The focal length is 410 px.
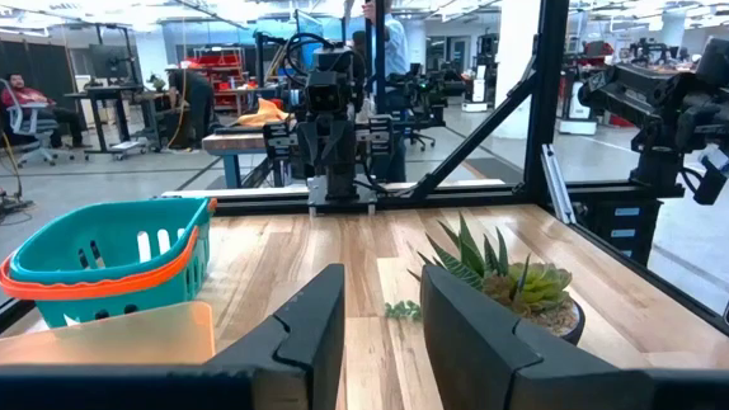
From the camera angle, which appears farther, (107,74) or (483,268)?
(107,74)

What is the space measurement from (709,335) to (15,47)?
5508 mm

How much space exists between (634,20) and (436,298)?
509.3 cm

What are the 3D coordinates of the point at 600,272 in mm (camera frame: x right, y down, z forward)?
(293, 84, 517)

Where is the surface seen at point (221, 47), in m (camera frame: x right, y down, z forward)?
(-1.602, -1.760, 4.574)

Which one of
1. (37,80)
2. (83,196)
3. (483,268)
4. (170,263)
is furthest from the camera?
(37,80)

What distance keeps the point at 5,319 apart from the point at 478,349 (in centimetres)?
55.2

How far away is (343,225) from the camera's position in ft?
2.279

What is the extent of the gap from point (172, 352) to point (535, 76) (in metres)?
0.691

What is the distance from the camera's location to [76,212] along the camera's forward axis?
484 mm

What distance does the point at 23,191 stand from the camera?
383.8 centimetres

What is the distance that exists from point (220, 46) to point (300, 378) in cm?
517.8

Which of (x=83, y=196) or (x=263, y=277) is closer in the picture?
(x=263, y=277)

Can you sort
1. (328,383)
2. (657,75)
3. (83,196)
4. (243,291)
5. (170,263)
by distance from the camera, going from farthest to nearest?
1. (83,196)
2. (657,75)
3. (243,291)
4. (170,263)
5. (328,383)

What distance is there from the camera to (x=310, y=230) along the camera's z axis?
26.76 inches

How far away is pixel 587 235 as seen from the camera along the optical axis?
0.627 metres

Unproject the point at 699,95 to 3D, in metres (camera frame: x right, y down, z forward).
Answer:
(0.565, -0.184, 0.711)

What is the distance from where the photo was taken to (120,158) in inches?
196.52

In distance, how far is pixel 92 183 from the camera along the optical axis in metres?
3.996

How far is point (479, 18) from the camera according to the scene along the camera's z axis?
4.426 metres

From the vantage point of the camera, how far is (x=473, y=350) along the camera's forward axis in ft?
0.230

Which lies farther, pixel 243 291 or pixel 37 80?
pixel 37 80

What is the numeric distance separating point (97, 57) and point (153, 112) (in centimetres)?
81.0
